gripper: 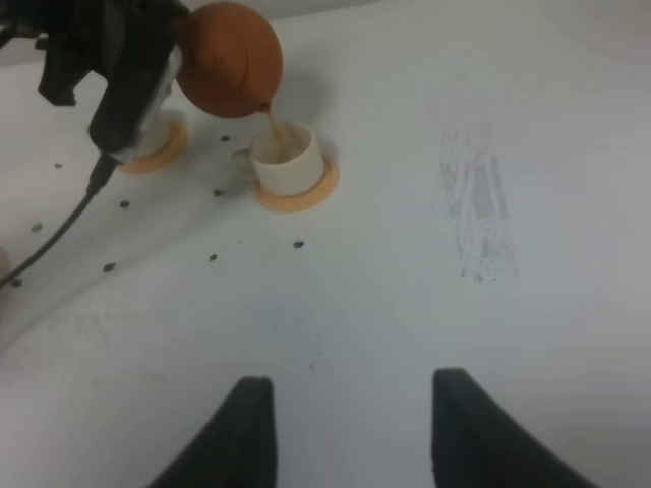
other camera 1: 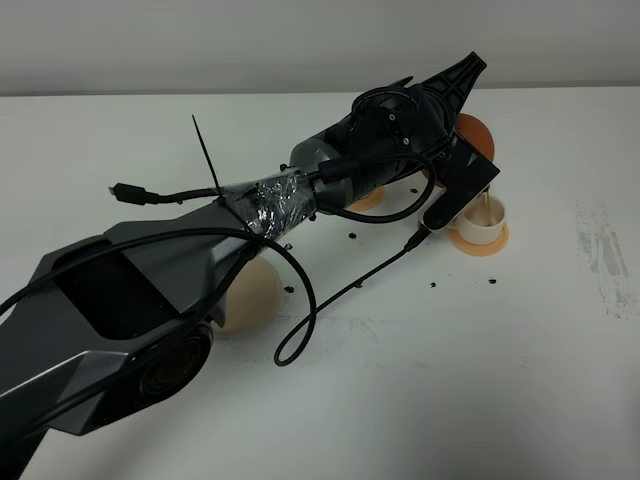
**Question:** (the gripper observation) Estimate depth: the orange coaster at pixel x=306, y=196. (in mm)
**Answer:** 501 mm

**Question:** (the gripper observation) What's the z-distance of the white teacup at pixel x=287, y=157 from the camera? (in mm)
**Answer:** 520 mm

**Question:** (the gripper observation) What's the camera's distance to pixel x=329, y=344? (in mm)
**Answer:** 413 mm

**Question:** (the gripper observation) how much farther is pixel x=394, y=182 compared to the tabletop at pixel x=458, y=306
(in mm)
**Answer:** 90 mm

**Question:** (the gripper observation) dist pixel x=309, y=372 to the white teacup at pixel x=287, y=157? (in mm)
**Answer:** 199 mm

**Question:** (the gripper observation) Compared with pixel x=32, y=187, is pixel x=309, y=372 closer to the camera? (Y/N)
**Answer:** Y

